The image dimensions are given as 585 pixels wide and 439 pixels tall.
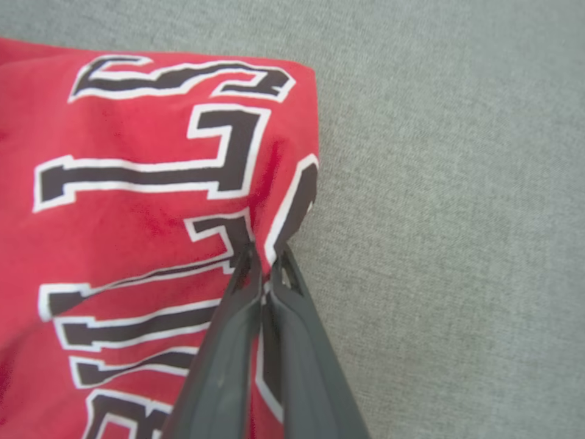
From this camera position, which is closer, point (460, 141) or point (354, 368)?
point (354, 368)

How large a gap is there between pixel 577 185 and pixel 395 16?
0.415ft

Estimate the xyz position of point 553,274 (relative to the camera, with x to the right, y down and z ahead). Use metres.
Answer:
(0.124, 0.026, 0.143)

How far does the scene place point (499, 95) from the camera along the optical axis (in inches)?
6.31

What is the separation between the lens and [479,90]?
15.9cm

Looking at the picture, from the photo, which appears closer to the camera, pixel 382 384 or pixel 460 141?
pixel 382 384

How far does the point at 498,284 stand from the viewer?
138 mm

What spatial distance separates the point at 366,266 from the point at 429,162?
0.06 metres

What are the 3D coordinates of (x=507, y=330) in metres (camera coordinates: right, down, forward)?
(0.098, 0.050, 0.135)

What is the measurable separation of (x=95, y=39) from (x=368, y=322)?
17.8 cm

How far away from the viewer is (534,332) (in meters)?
0.14

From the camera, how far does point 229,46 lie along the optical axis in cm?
14.4

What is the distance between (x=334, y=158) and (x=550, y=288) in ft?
0.39

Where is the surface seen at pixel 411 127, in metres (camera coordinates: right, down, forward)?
(0.056, -0.043, 0.148)

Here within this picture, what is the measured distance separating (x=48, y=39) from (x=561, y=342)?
27.7 cm

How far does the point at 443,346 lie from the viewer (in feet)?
0.43

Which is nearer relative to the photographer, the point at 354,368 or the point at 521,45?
the point at 354,368

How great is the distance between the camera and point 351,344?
12.5 cm

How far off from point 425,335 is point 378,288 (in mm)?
29

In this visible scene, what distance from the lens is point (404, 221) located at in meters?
0.14

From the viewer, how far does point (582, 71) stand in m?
0.17
